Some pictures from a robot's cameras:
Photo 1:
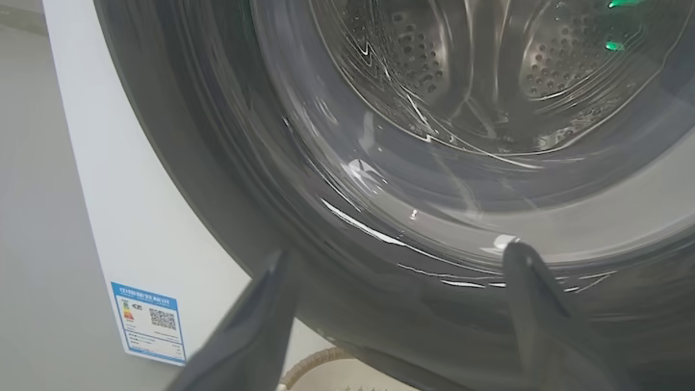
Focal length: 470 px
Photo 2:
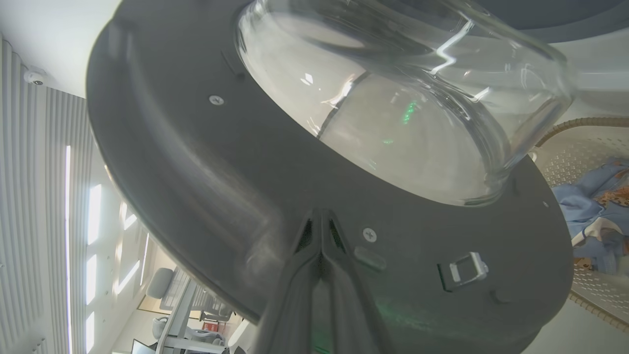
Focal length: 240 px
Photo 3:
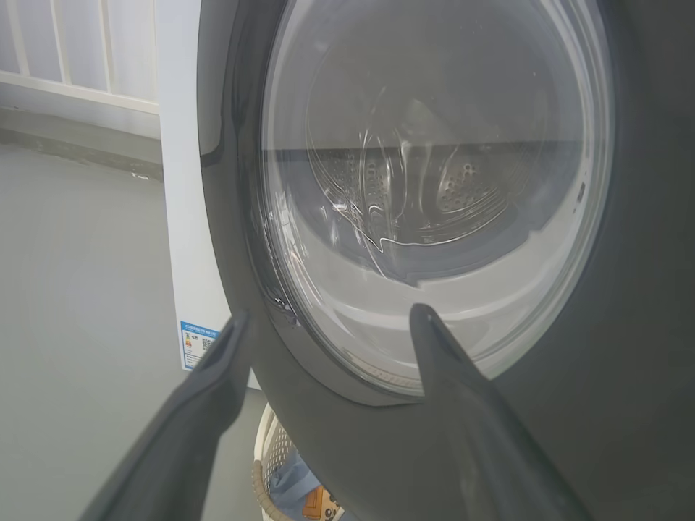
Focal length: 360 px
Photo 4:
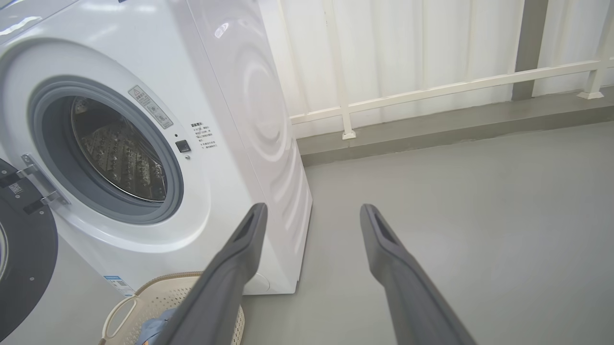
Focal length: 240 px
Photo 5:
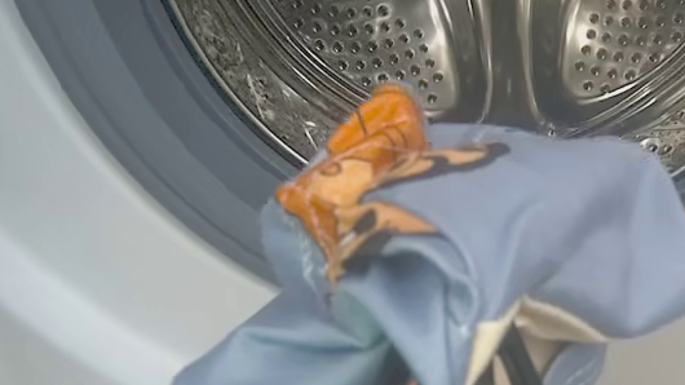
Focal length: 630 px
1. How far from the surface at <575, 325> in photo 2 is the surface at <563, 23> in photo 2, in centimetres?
46.7 cm
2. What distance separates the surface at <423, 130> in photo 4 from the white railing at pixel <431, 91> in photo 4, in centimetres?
19.2 cm
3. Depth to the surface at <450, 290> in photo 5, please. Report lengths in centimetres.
8.4 cm
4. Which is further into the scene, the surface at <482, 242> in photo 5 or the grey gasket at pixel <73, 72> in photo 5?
the grey gasket at pixel <73, 72> in photo 5
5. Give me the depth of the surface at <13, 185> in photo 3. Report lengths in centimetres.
108.5 cm
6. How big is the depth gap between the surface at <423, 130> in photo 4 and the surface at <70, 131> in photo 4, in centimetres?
62.8 cm
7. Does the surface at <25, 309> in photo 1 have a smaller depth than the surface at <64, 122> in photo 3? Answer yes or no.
yes
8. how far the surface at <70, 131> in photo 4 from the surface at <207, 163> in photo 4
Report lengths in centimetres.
39.9 cm
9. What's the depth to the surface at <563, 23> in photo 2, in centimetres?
24.5 cm
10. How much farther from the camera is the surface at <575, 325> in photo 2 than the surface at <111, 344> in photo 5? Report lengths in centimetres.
7.9 cm
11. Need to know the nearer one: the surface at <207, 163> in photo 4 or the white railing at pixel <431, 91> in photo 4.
the surface at <207, 163> in photo 4
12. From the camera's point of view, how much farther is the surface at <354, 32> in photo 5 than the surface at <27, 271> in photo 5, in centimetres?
29.4 cm
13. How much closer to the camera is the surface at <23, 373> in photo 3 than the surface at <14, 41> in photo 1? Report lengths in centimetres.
70.7 cm
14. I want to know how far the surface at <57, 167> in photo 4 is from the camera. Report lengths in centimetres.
50.8 cm
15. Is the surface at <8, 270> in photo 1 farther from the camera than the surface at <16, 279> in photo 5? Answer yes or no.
yes
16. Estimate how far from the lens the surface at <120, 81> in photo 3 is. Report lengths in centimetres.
126.2 cm
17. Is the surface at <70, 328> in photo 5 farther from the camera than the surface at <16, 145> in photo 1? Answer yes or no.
no
